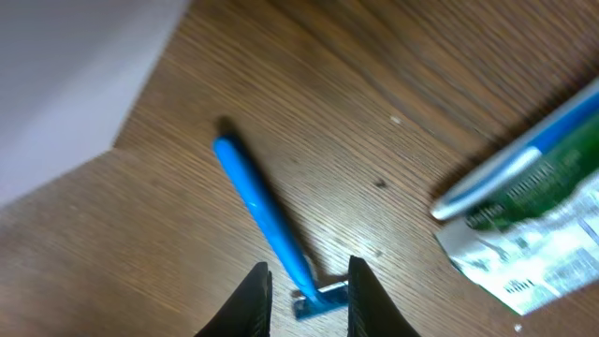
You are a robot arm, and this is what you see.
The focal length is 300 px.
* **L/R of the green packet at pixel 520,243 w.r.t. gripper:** right
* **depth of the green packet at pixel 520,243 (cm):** 12.0
